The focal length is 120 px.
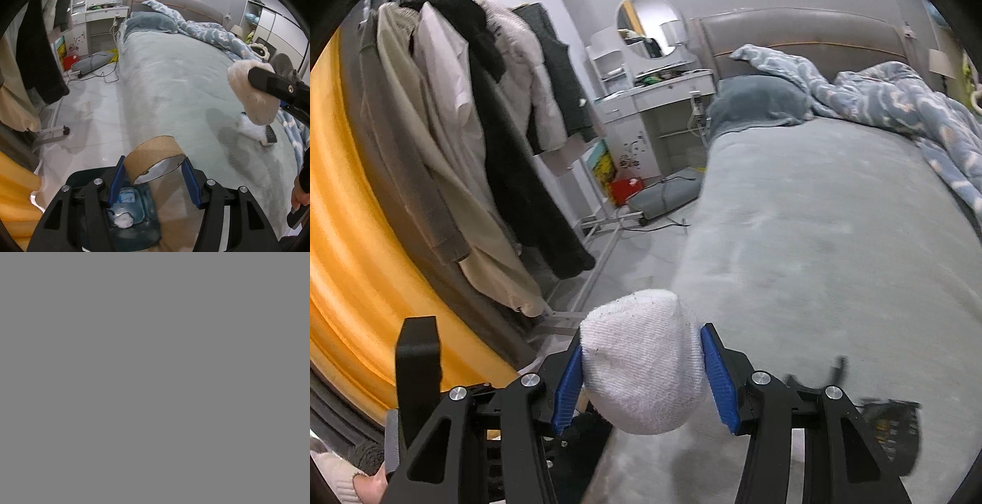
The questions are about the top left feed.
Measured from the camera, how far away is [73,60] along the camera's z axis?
3.119ft

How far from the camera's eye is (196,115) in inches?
7.35

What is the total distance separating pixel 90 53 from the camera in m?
1.149

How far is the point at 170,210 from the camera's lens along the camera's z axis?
0.488 ft

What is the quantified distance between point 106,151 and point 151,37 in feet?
2.054

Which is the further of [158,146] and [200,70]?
[200,70]

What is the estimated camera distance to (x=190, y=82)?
0.245m

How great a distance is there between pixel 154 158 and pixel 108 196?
43 millimetres

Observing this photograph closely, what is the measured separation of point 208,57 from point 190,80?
0.958 ft

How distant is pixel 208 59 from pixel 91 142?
689mm

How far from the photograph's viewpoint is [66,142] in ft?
1.813

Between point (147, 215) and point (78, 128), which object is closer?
point (147, 215)

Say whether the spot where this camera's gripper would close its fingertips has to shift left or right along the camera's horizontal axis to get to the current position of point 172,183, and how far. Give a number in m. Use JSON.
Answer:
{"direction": "right", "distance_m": 0.027}

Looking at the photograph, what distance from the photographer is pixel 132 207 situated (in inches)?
16.76

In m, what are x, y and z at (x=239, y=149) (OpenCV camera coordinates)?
(0.134, 0.032, 0.149)

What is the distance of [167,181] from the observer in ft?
0.544

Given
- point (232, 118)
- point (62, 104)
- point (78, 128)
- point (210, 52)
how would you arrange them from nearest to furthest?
point (232, 118), point (210, 52), point (78, 128), point (62, 104)

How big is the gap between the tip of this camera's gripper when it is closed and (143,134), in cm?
11.9

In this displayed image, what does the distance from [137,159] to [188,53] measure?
1.470 feet

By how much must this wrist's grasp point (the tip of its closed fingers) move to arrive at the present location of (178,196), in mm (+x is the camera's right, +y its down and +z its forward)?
(33, 57, 11)

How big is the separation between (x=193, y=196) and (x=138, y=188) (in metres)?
0.471

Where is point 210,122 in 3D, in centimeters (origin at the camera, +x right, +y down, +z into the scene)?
(9.1, -1.0, 17.8)

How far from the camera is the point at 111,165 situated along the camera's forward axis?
535 millimetres

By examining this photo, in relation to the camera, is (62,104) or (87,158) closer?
(87,158)

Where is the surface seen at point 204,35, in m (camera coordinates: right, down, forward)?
(0.391, -0.717, 0.646)

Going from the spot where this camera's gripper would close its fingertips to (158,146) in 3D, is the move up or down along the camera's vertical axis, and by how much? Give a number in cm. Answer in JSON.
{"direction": "up", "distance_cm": 2.0}

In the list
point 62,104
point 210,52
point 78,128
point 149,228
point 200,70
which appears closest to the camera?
point 200,70
